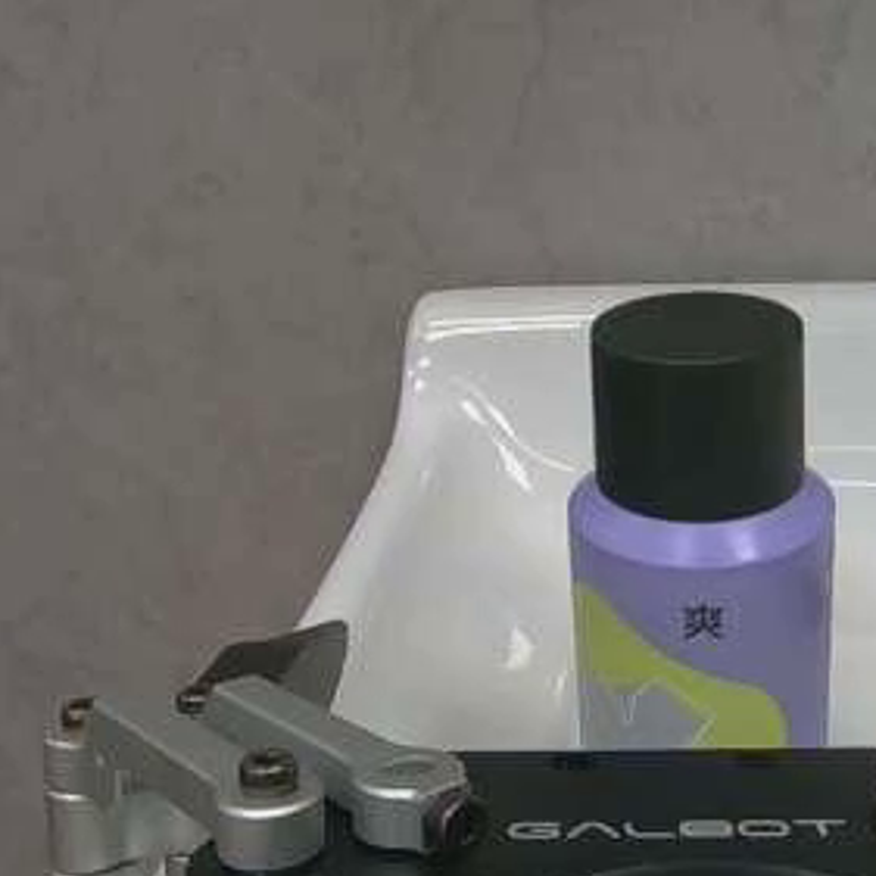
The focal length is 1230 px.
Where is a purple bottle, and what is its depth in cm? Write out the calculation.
Location: (702, 519)
Endpoints: (572, 520), (833, 520)
Size in the image = 833 - 572 = 261 px
Real size ≈ 4.2 cm
Distance from the camera = focal length × real size / size in the image = 1230 × 4.2 / 261 = 19.8 cm
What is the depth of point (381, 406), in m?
0.410
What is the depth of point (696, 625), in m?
0.191
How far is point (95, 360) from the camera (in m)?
0.417
